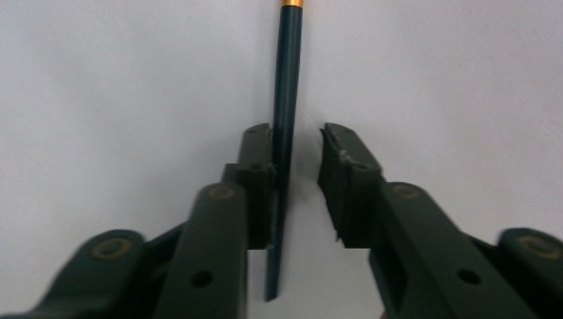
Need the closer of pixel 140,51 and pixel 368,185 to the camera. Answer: pixel 368,185
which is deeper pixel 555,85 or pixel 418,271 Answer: pixel 555,85
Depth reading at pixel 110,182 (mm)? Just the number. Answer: 109
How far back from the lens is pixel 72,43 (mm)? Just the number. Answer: 102
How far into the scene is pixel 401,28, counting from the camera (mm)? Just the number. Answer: 100
